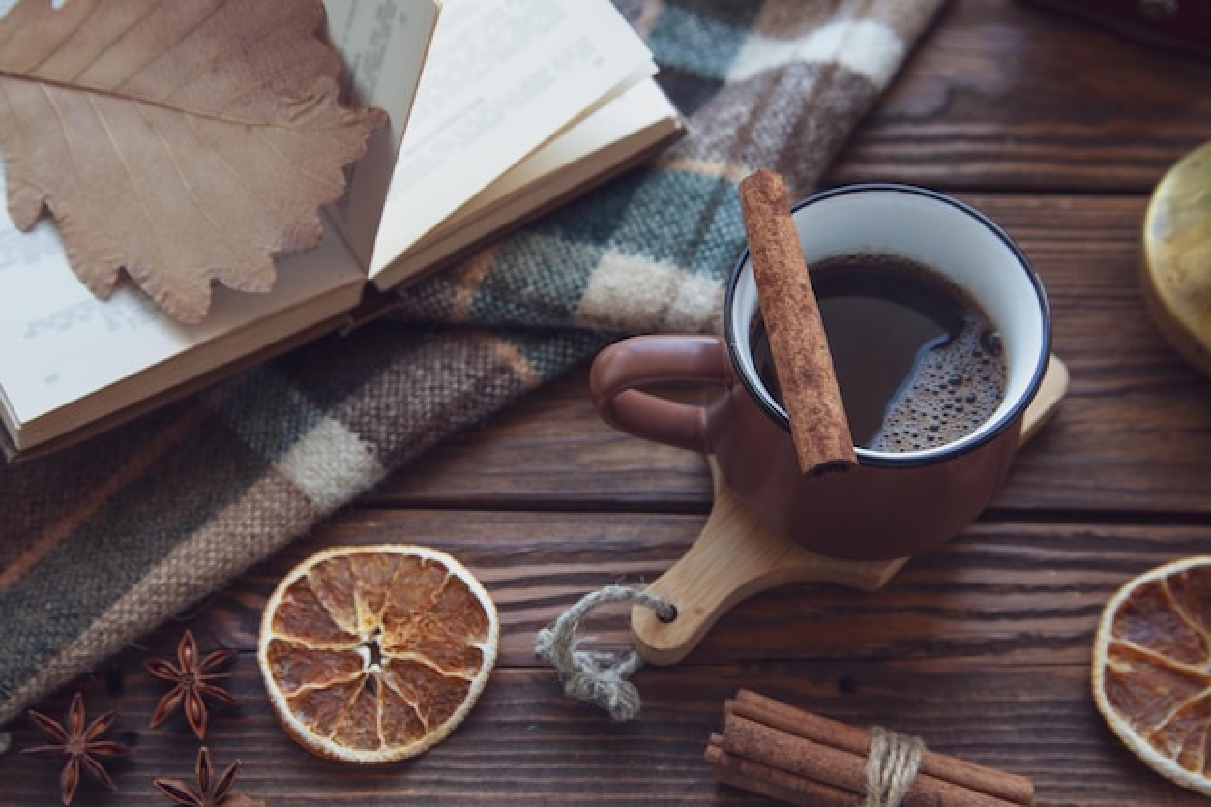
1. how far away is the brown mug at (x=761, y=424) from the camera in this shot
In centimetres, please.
55.7 centimetres
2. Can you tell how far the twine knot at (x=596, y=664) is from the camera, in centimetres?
60.6 centimetres
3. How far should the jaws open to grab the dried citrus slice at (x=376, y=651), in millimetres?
67 millimetres
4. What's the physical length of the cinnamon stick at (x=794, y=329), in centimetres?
7.7 centimetres
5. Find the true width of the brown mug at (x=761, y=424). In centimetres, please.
9.5 centimetres
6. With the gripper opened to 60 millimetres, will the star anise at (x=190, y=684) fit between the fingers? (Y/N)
Y
